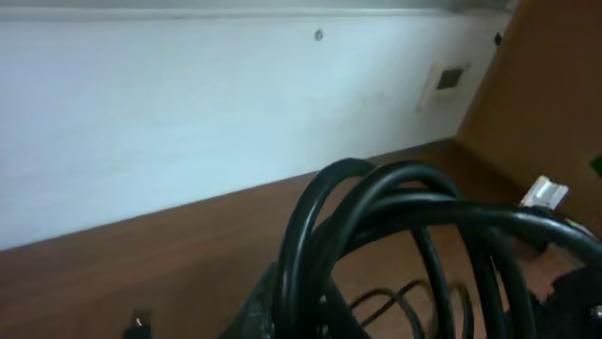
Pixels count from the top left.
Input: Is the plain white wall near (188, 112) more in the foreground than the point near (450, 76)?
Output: Yes.
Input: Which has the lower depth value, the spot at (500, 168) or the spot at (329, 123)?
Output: spot at (329, 123)
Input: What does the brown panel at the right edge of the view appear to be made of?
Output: Wood or a wood-like board
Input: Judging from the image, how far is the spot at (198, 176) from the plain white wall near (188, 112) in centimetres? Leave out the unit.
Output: 14.3
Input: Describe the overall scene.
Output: Thick black loops fill the lower right foreground, close to the camera. Behind them is a brown surface that meets a plain white wall, with a brown panel on the right. The view is tilted and rather dim.
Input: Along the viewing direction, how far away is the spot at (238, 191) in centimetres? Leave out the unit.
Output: 69.4
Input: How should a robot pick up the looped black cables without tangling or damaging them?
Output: Grip the whole bundle gently and lift it slowly, without pulling sharply on any single strand.
